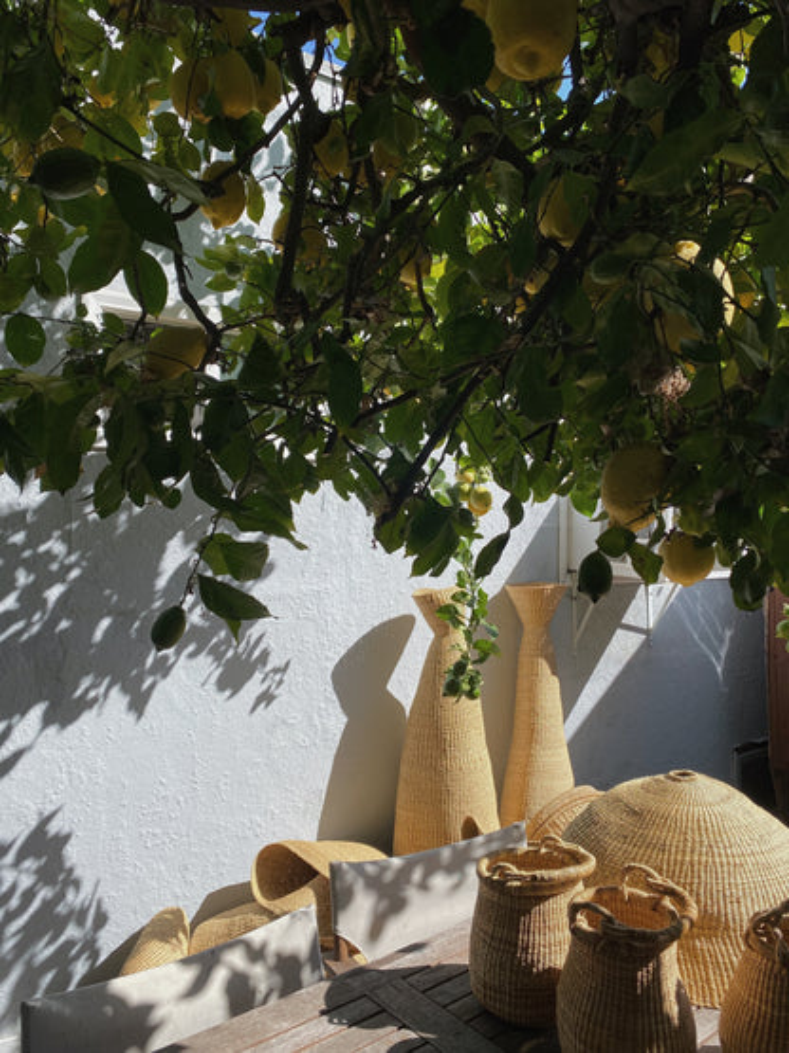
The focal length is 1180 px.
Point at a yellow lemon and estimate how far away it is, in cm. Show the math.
Position in the image: (634, 484)
Edges: (621, 524), (645, 443)
Apparent size = √((645 − 621)² + (524 − 443)²) = 84 px
Actual size ≈ 9.1 cm
Depth = focal length × actual size / apparent size = 1180 × 9.1 / 84 = 127.8 cm
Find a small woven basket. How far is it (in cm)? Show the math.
Position in the image: (524, 928)
Edges: (505, 1019), (545, 837)
Apparent size = √((545 − 505)² + (1019 − 837)²) = 186 px
Actual size ≈ 30.1 cm
Depth = focal length × actual size / apparent size = 1180 × 30.1 / 186 = 191.0 cm
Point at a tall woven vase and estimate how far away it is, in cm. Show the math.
Position in the image: (442, 752)
Edges: (440, 589), (442, 843)
Apparent size = √((442 − 440)² + (843 − 589)²) = 254 px
Actual size ≈ 70.4 cm
Depth = focal length × actual size / apparent size = 1180 × 70.4 / 254 = 327.1 cm
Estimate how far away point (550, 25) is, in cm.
101.7
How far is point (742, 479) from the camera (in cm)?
115.4
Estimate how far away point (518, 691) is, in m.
3.780
